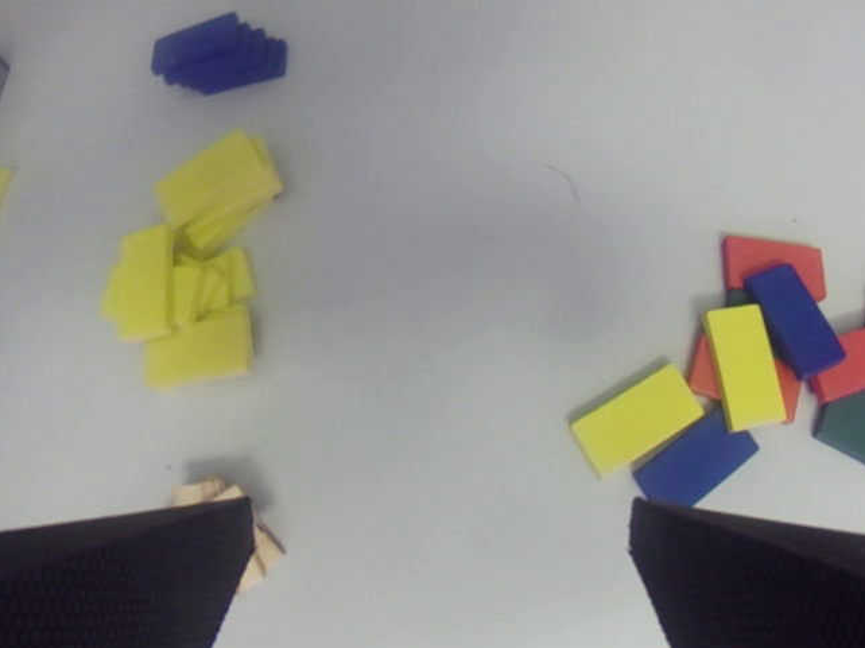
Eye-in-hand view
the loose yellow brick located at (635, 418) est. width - 2 cm
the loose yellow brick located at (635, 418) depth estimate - 20 cm
